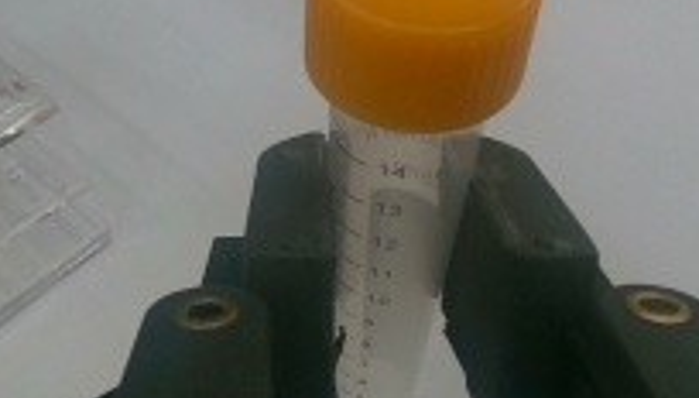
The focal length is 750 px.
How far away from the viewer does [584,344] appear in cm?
7.6

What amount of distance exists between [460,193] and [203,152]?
0.240 m

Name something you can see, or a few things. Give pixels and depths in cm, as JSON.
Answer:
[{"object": "orange cap", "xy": [423, 8], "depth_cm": 5.5}]

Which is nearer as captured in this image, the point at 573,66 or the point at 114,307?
the point at 114,307

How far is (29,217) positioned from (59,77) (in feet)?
0.290

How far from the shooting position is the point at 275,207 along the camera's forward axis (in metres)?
0.082

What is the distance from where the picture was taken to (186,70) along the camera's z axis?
344 mm

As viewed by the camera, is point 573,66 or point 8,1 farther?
point 8,1

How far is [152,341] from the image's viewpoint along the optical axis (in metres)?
0.067

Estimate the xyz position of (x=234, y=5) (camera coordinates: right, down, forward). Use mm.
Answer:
(-58, -98, 376)

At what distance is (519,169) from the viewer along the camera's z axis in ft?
0.301

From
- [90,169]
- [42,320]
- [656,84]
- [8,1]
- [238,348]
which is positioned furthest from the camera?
[8,1]

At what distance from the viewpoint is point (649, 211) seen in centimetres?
29.2

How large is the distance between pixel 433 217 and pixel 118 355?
197 mm

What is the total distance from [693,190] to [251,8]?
22.1 cm

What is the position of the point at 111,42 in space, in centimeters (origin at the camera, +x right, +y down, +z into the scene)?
(-11.5, -7.5, 35.7)

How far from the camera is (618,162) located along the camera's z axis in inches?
12.14

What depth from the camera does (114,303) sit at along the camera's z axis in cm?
26.4
